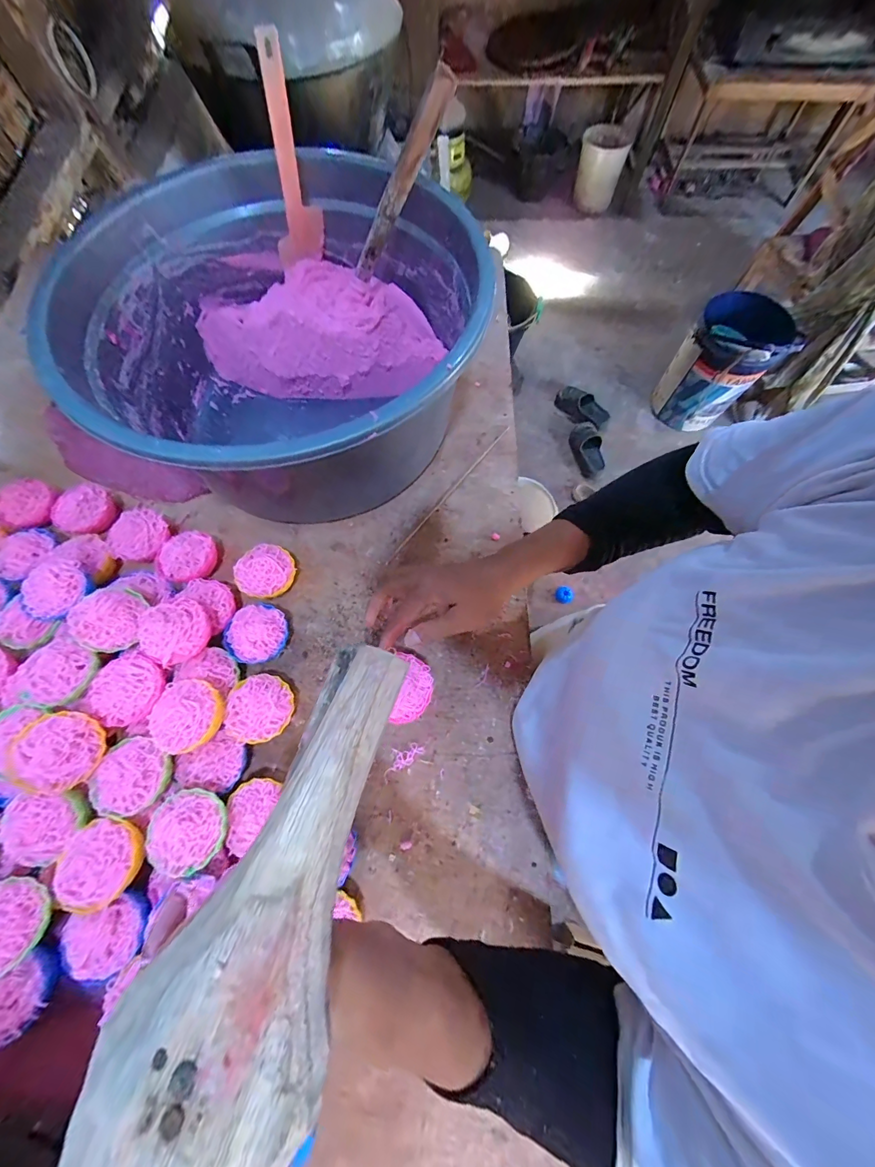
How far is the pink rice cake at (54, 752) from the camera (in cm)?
32.4
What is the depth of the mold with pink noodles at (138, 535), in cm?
44.7
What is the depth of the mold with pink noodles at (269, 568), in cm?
43.1
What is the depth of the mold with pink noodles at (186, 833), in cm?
32.1
